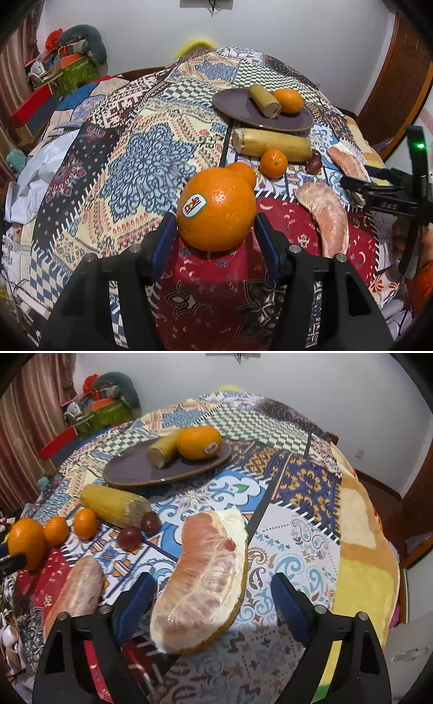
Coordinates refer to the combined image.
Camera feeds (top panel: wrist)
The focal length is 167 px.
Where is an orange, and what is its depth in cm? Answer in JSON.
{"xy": [216, 209], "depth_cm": 10.2}
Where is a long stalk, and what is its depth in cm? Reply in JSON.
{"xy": [273, 146], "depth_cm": 19.7}
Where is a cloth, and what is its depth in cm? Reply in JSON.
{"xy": [141, 167], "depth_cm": 16.4}
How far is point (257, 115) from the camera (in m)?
0.275
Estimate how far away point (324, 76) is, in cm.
128.6
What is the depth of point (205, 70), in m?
0.408
